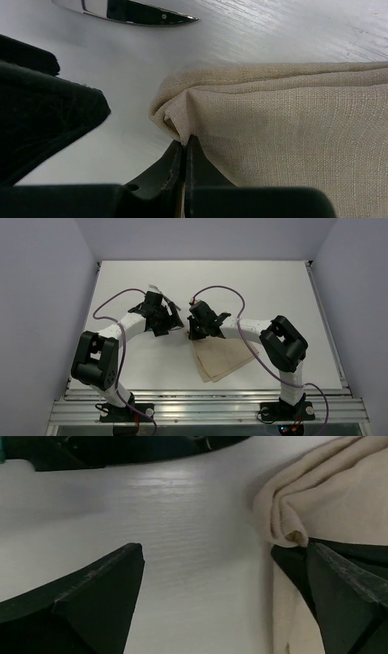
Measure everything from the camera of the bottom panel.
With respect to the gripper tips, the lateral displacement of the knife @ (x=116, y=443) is 5.0 cm to the left.
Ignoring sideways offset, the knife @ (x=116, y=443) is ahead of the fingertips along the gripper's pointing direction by 4.0 cm.
